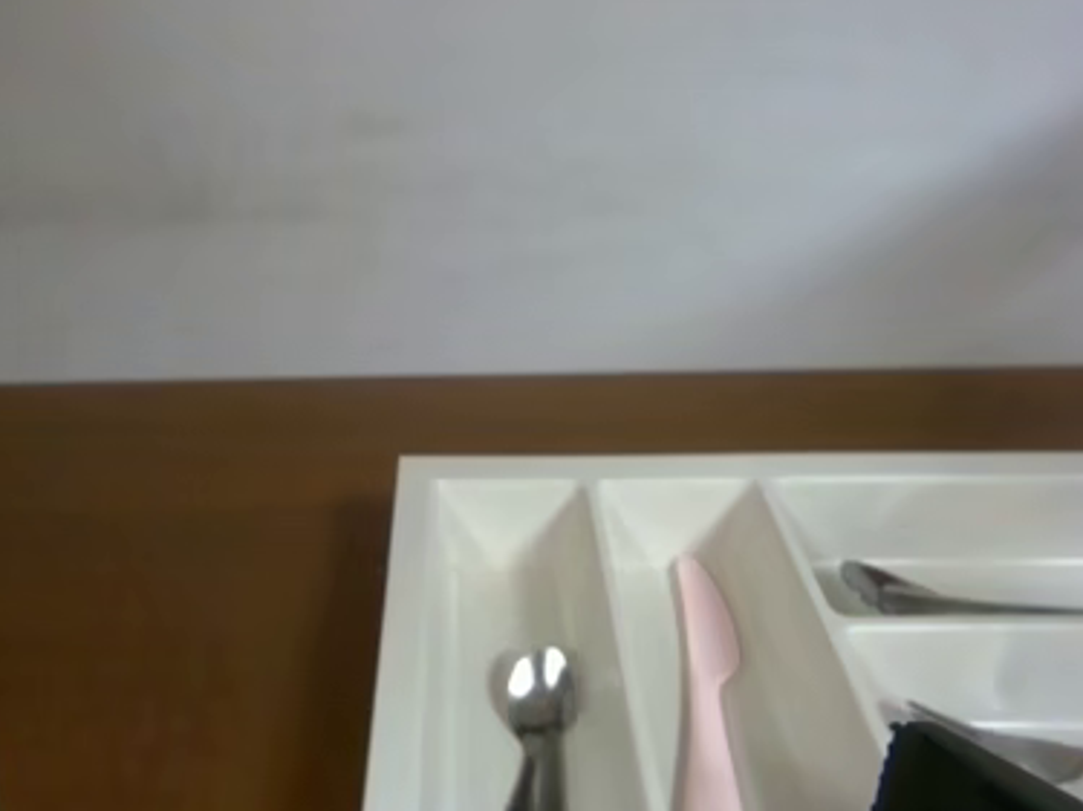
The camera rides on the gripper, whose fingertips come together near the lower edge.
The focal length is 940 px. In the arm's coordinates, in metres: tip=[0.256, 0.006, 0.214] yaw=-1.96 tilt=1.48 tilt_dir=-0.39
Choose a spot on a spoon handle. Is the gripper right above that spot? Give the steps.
Spoon handle: at (518, 809)
Spot straight below the gripper: below the image
Gap right in the image ≈ 0.027 m
Gap up in the image ≈ 0.163 m
Image right, in the arm's axes = (cos(yaw), sin(yaw)) = (cos(-1.96), sin(-1.96)) = (-0.379, -0.925)
Image up, in the arm's axes = (-sin(yaw), cos(yaw)) = (0.925, -0.379)
Move = gap right × image right + gap up × image up = 0.027 × (-0.379, -0.925) + 0.163 × (0.925, -0.379) = (0.141, -0.087) m
Target = tip + move = (0.256, 0.006) + (0.141, -0.087) = (0.397, -0.081) m
Length of the move = √(0.141² + (-0.087)²) = 0.166 m
Lined up (within 0.02 m)? 0.166 ≥ 0.02, so no
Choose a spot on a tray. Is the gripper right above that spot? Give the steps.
Tray: at (538, 541)
Spot straight below the gripper: below the image
Gap right in the image ≈ 0.046 m
Gap up in the image ≈ 0.305 m
Image right, in the arm's axes = (cos(yaw), sin(yaw)) = (cos(-1.96), sin(-1.96)) = (-0.379, -0.925)
Image up, in the arm's axes = (-sin(yaw), cos(yaw)) = (0.925, -0.379)
Move = gap right × image right + gap up × image up = 0.046 × (-0.379, -0.925) + 0.305 × (0.925, -0.379) = (0.265, -0.158) m
Target = tip + move = (0.256, 0.006) + (0.265, -0.158) = (0.521, -0.152) m
Length of the move = √(0.265² + (-0.158)²) = 0.309 m
Lined up (within 0.02 m)? 0.309 ≥ 0.02, so no
